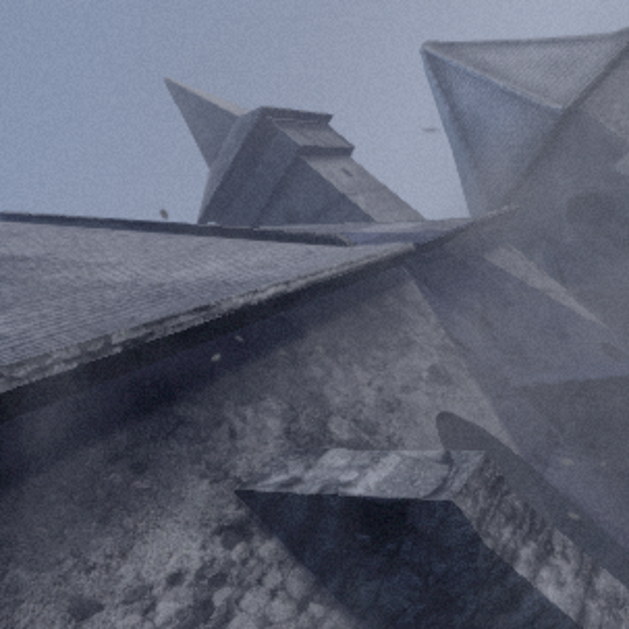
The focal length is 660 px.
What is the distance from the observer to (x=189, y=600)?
3.79 metres

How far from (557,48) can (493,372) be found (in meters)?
10.3

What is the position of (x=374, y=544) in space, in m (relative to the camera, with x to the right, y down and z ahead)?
(0.38, 1.37, 4.05)

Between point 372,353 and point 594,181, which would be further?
point 594,181

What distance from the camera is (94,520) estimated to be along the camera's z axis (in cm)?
388

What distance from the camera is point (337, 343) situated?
6617 millimetres

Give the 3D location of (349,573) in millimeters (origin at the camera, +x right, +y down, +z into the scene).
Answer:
(234, 1592, 4191)

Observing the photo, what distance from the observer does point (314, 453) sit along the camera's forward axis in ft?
16.0

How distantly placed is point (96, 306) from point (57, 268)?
2.20 metres

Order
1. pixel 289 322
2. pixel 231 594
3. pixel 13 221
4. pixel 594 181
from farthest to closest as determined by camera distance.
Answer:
1. pixel 594 181
2. pixel 13 221
3. pixel 289 322
4. pixel 231 594

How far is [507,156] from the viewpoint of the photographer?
14.6 metres

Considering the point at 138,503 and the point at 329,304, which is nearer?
the point at 138,503

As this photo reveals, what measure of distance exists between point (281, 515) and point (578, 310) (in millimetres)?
10299

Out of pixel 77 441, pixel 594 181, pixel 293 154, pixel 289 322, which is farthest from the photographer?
pixel 293 154

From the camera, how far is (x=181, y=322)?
478cm

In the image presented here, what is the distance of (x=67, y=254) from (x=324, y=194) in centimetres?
1200

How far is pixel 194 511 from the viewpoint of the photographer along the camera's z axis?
425cm

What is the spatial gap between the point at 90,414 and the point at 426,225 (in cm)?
1053

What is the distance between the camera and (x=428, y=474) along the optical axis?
4120mm

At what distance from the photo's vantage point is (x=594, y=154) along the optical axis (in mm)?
13268

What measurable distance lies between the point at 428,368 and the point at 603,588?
348 centimetres

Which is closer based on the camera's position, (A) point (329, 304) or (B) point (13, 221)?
(A) point (329, 304)

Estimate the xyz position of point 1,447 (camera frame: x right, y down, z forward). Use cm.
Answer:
(-175, 74, 393)
